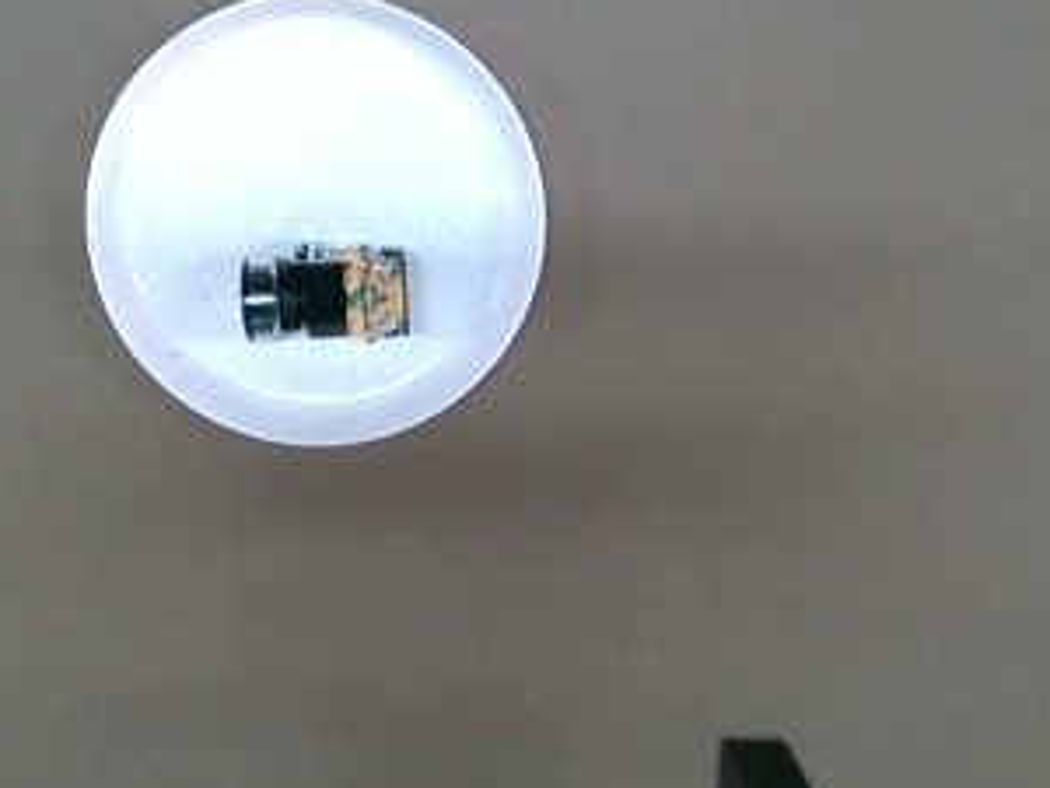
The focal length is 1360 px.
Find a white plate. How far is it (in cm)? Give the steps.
Location: (299, 117)
Edges: (89, 218), (544, 218)
Span in pixels = 544 - 89 = 455 px
True span: about 18.4 cm
Distance = focal length * true span / span in pixels = 1360 * 18.4 / 455 = 55.0 cm
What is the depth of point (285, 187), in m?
0.561
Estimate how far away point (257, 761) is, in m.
0.609
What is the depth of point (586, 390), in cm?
57.5
